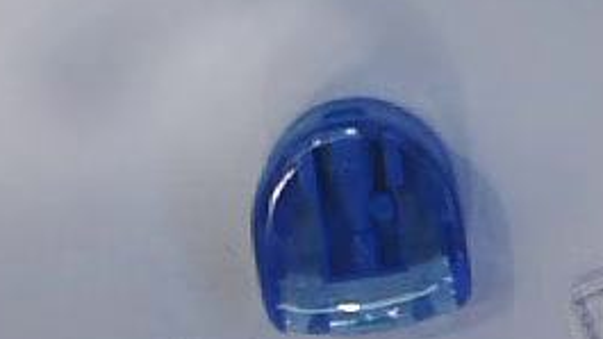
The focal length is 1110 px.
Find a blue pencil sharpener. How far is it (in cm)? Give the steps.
Location: (358, 208)
Edge pixels: (254, 232), (458, 198)
Apparent size = √((458 - 254)² + (232 - 198)²) = 207 px
True size ≈ 3.5 cm
Depth = focal length · true size / apparent size = 1110 · 3.5 / 207 = 18.8 cm
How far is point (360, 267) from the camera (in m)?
0.190
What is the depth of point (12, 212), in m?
0.203
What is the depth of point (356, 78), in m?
0.199
